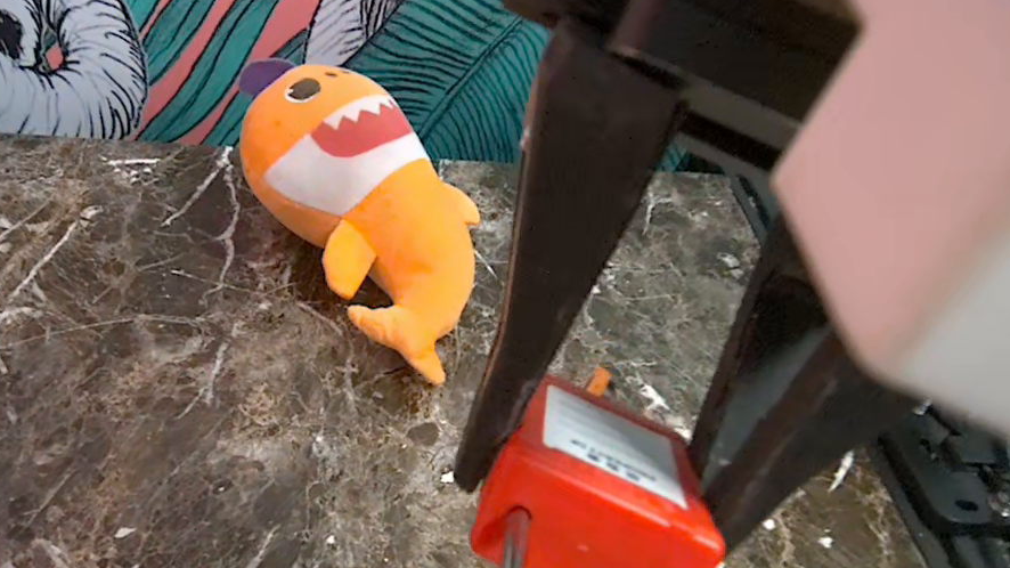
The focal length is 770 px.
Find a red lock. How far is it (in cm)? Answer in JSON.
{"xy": [626, 545], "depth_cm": 12.6}
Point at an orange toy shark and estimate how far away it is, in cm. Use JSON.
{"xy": [337, 164], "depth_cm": 47.1}
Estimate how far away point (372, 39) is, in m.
0.649
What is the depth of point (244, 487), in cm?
38.2
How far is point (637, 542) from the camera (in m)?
0.126
